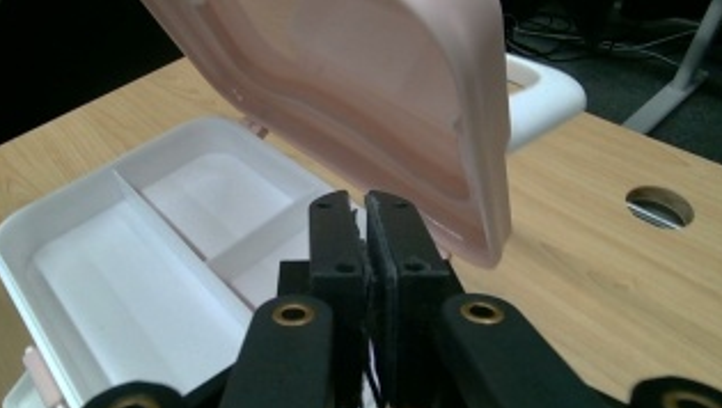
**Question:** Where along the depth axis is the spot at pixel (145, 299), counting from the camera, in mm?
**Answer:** 252 mm

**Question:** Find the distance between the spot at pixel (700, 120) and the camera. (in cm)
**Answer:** 156.0 cm

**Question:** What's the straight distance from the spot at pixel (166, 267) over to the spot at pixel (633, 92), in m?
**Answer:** 1.745 m

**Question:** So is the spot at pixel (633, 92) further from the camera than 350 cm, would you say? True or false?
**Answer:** false

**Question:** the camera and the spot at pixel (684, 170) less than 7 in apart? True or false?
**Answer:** false

